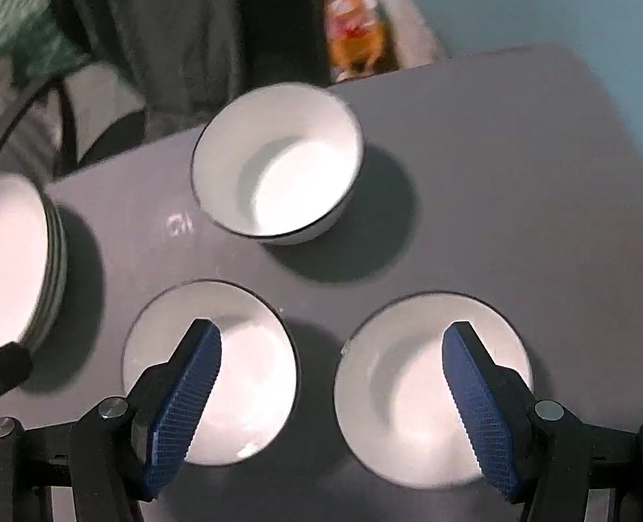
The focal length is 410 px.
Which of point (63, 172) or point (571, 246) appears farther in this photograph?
point (63, 172)

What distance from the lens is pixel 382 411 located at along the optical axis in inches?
8.48

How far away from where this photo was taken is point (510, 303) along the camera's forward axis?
0.242m

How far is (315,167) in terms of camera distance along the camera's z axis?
10.37 inches

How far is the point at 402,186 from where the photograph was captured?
0.270 metres

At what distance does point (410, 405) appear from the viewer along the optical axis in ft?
0.738

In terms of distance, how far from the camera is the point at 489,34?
0.454 m

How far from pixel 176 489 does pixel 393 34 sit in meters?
0.912

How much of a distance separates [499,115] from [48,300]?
359 mm

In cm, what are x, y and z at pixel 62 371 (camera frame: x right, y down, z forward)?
(-20.5, 9.1, 27.1)

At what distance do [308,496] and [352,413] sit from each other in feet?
0.276

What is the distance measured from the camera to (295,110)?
245 mm

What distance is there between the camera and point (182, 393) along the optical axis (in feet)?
0.281

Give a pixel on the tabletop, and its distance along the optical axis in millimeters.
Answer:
(513, 195), 259 millimeters

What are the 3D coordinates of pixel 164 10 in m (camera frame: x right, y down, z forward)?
(-0.172, -0.264, 0.357)

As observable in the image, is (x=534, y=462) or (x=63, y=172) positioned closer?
(x=534, y=462)

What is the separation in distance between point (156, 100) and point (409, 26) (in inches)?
20.64

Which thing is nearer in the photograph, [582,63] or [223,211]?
[223,211]
